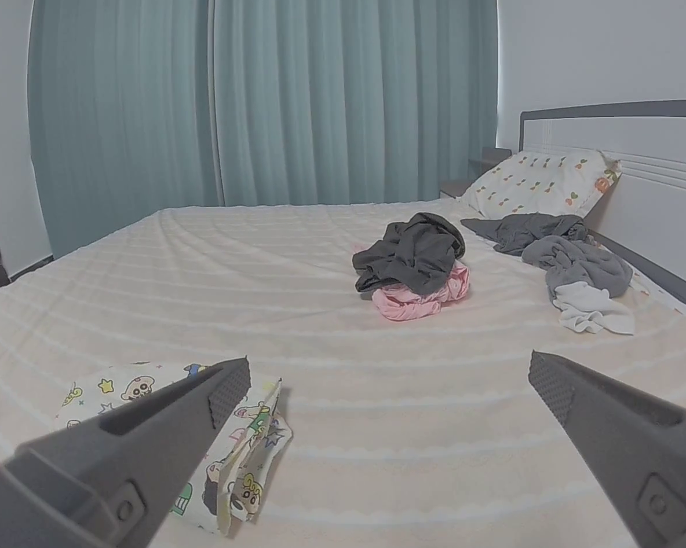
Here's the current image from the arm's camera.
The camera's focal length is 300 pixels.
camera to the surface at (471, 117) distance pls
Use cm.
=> Maybe 152.8 centimetres.
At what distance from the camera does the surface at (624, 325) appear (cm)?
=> Approximately 41.8 centimetres.
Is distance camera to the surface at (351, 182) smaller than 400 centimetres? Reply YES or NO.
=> YES
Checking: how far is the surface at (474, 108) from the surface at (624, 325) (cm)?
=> Roughly 156.6 centimetres in a straight line.
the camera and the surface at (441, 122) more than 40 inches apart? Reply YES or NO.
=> YES
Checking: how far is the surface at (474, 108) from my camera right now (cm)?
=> 150.0 centimetres or so.
